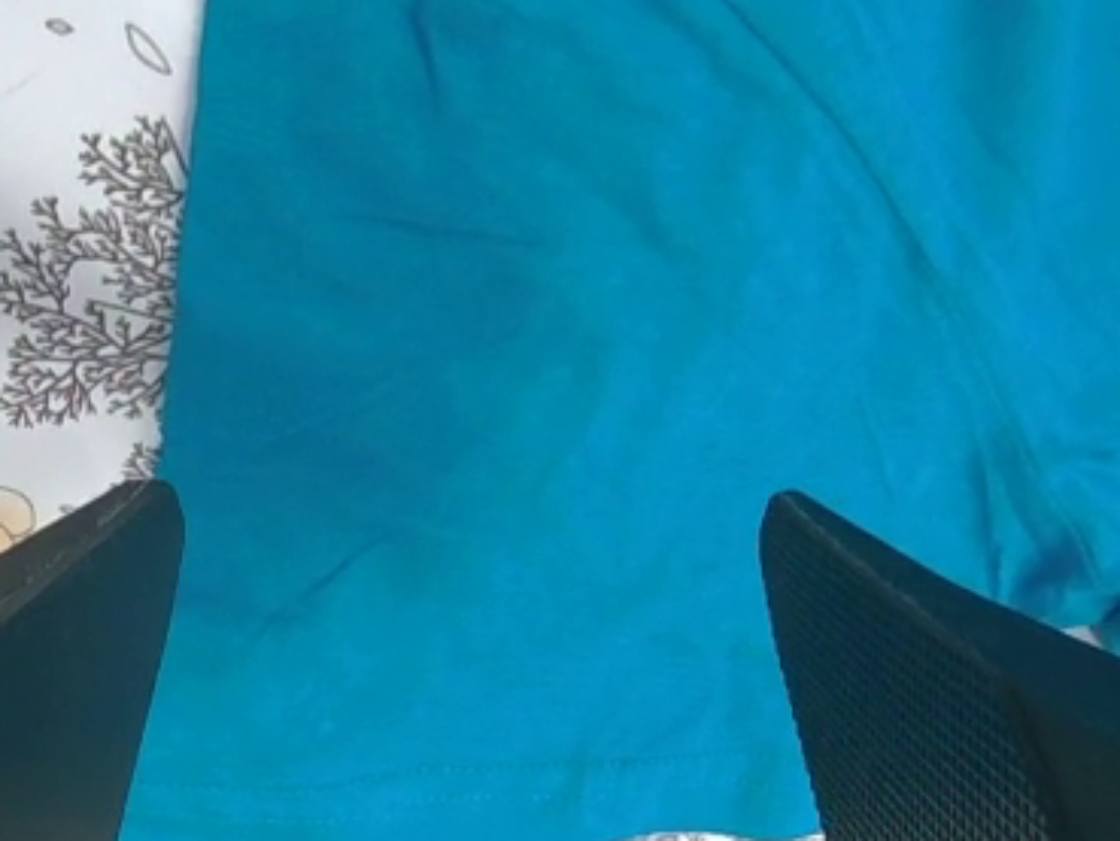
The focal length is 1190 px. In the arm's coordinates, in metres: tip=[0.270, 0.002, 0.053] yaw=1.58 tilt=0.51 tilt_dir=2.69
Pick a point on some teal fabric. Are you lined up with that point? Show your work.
Teal fabric: pixel (875, 71)
Where the gripper would land: (403, 385)
Error right in the image ≈ 0.071 m
Error up in the image ≈ 0.045 m
Image right, in the arm's axes = (cos(yaw), sin(yaw)) = (cos(1.58), sin(1.58)) = (-0.009, 1.000)
Image up, in the arm's axes = (-sin(yaw), cos(yaw)) = (-1.000, -0.009)
Move = error right × image right + error up × image up = 0.071 × (-0.009, 1.000) + 0.045 × (-1.000, -0.009) = (-0.046, 0.071) m
New position = tip + move = (0.270, 0.002) + (-0.046, 0.071) = (0.224, 0.073) m
Length of the move = √((-0.046)² + 0.071²) = 0.085 m
Lined up (within 0.02 m)? 0.085 ≥ 0.02, so no
